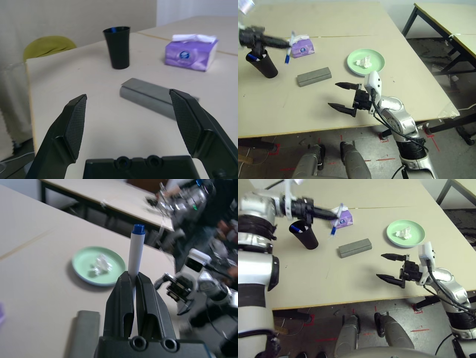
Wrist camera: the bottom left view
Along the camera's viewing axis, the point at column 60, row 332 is 13.3 in out.
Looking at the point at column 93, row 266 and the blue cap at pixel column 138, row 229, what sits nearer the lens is the blue cap at pixel column 138, row 229.
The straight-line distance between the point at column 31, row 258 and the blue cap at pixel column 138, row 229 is 19.8 in.
